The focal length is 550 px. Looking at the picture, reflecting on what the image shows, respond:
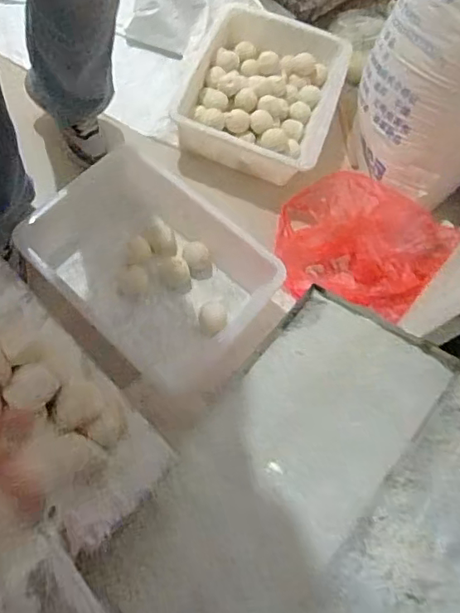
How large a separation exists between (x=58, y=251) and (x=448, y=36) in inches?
31.68

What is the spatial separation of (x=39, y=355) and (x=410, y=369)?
18.04 inches

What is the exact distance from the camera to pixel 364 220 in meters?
1.12

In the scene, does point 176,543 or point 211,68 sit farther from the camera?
point 211,68

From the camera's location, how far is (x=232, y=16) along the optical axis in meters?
1.28

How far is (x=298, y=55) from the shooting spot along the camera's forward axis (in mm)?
1294

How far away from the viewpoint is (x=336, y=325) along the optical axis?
827 millimetres

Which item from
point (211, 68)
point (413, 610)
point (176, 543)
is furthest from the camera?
point (211, 68)

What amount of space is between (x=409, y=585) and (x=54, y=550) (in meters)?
0.34

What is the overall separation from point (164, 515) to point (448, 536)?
0.29m

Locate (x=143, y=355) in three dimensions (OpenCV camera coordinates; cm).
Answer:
(-15.7, 7.4, 99.0)

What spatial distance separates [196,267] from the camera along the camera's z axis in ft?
3.66

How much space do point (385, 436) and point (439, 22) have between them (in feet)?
2.31

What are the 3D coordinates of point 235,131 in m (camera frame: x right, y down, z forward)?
(0.011, -0.401, 1.202)

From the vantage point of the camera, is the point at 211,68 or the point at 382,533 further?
the point at 211,68

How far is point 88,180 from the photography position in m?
1.10

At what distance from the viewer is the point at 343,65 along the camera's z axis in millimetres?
1285

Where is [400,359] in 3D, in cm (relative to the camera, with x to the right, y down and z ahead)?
(20.7, 5.2, 77.9)

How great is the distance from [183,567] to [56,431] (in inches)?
7.71

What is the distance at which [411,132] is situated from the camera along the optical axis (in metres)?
1.09

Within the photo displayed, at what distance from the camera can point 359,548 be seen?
62.5 centimetres

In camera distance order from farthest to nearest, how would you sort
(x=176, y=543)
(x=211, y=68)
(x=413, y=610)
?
(x=211, y=68) → (x=176, y=543) → (x=413, y=610)

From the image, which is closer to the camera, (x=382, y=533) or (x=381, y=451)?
(x=382, y=533)
